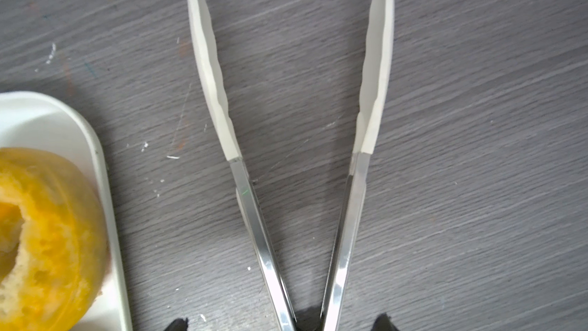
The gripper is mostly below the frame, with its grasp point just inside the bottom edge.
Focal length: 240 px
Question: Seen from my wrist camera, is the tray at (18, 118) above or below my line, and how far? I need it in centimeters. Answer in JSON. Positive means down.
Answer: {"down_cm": -6.3}

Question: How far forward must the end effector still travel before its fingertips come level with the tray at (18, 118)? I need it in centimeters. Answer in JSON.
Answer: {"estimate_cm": 8.2}

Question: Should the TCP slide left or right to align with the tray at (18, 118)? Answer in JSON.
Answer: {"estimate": "left"}

